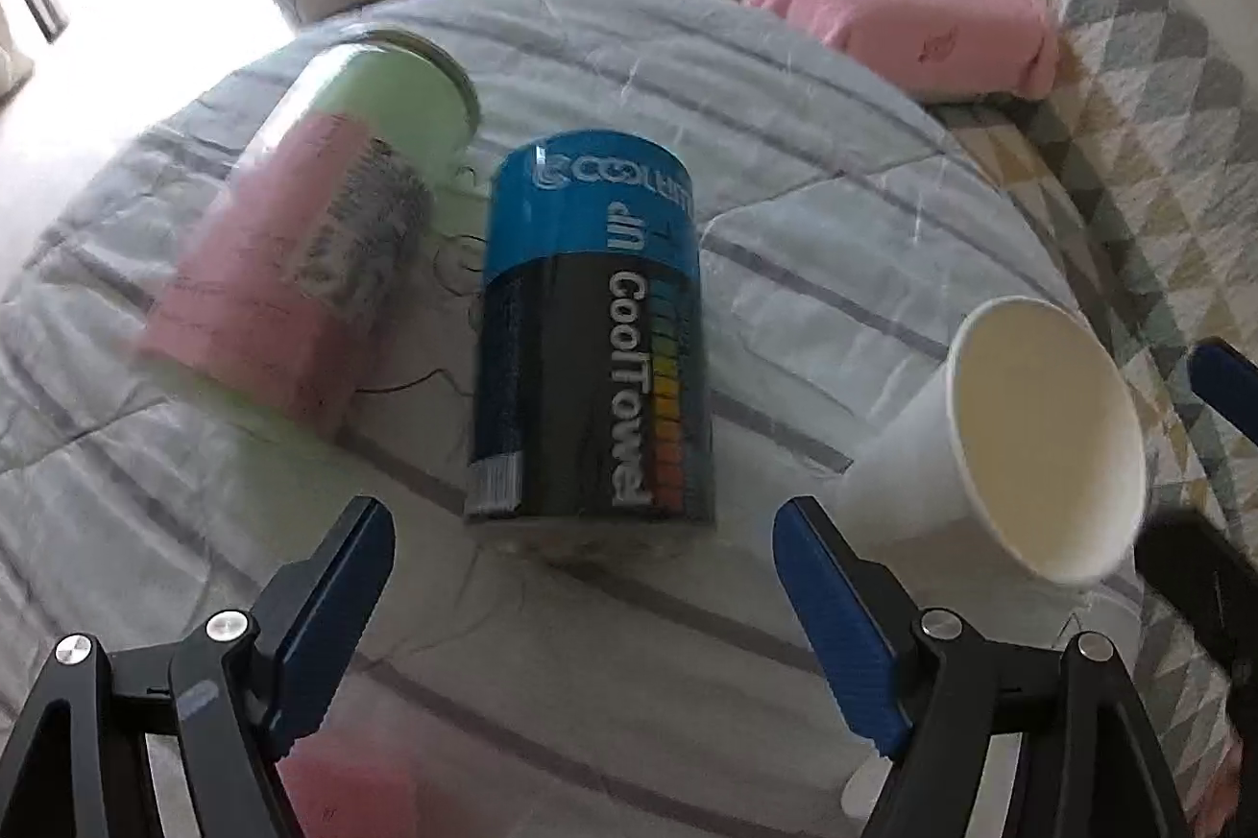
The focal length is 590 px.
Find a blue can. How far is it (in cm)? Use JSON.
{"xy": [590, 371], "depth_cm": 13.0}
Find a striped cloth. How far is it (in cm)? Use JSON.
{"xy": [627, 748], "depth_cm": 14.3}
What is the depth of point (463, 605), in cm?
16.0
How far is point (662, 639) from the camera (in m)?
0.158
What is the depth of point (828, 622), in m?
0.084
